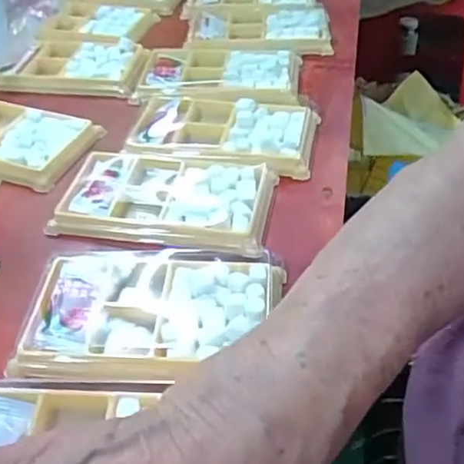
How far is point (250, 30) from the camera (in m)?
0.568
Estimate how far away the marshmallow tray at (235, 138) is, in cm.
44.8
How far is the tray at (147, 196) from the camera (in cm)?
39.2
